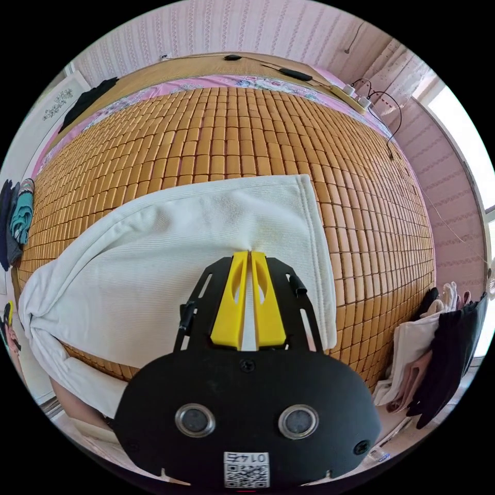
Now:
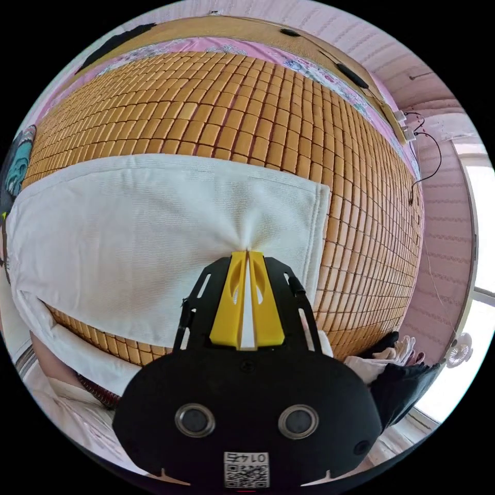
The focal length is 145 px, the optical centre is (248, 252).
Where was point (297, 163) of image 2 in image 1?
[268, 149]
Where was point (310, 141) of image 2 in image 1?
[274, 131]
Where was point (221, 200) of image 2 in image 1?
[210, 190]
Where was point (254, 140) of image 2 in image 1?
[226, 144]
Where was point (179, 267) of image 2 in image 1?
[183, 258]
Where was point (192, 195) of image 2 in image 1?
[184, 192]
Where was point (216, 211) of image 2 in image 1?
[207, 200]
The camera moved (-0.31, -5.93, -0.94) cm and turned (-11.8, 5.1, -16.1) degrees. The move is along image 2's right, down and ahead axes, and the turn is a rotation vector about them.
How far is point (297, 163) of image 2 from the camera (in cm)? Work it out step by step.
In image 1: (268, 149)
Lens distortion: too large to triangulate
Depth by eye ~ 16.4 cm
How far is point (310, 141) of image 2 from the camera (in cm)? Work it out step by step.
In image 1: (274, 131)
Lens distortion: too large to triangulate
Depth by eye ~ 16.4 cm
